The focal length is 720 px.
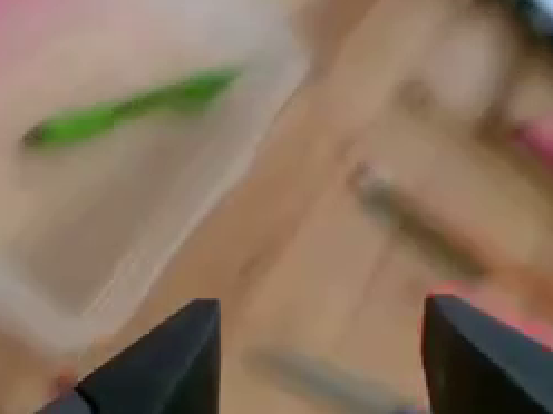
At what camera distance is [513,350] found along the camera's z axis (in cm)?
8.4

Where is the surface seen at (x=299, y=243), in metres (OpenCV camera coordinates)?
(0.011, 0.018, 0.351)

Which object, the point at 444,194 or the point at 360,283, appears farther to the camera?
the point at 444,194

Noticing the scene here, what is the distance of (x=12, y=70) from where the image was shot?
30.0 centimetres

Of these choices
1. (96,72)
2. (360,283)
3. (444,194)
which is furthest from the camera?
(444,194)

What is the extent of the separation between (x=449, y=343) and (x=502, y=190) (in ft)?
1.358

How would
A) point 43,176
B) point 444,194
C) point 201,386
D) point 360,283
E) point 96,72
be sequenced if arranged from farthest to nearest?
point 444,194, point 360,283, point 96,72, point 43,176, point 201,386

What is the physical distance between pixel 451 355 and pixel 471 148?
0.415m

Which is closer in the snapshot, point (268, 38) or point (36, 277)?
point (36, 277)

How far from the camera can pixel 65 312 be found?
10.03 inches

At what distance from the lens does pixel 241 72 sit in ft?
1.260

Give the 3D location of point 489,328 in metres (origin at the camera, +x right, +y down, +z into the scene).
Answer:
(0.027, 0.015, 0.092)

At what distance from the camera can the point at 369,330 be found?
346 millimetres

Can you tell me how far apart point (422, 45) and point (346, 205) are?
0.650ft

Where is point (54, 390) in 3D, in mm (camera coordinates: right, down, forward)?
(-76, 63, 246)

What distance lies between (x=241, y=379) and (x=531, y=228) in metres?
0.268

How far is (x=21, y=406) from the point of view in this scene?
0.237m

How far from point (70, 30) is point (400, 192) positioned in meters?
0.202

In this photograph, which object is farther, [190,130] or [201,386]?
[190,130]

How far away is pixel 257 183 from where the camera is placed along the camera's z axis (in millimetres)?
356

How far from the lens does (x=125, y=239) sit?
290mm

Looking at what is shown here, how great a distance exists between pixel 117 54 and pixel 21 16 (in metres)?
0.046

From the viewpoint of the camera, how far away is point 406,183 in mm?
426
